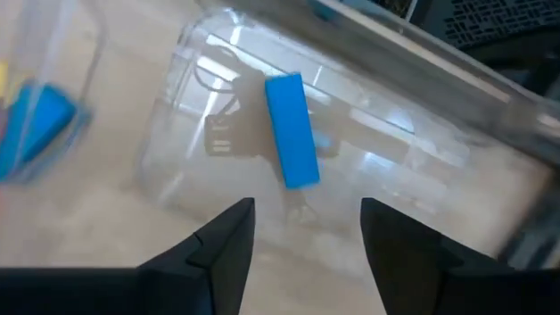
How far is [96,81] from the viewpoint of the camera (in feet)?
0.653

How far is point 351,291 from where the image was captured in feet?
0.799

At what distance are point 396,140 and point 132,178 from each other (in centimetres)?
20.0

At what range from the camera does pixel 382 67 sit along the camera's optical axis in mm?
197

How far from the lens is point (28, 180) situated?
0.211 meters

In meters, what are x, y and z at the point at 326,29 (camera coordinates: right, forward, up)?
(0.031, 0.187, 0.083)

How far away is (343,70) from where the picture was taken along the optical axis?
0.670ft

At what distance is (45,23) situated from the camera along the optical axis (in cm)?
19.0

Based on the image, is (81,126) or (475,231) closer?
(81,126)

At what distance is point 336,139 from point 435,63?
0.082 m

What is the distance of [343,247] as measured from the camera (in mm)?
234

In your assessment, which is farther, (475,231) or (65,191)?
(475,231)

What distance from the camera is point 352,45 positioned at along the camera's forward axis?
191 mm

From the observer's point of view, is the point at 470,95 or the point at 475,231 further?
the point at 475,231

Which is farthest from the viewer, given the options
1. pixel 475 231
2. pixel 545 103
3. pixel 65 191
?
pixel 475 231

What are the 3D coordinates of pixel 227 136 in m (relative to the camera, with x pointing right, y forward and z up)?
(-0.038, 0.211, 0.016)

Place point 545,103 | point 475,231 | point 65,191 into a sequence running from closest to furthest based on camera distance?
point 545,103
point 65,191
point 475,231

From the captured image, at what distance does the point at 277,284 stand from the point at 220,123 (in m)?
0.139

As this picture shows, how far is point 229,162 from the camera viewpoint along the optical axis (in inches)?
8.49

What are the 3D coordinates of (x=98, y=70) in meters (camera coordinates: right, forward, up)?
(-0.125, 0.198, 0.059)

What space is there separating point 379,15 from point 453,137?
0.354ft

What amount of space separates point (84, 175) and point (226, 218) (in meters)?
0.182

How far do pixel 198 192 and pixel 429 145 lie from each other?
0.179m
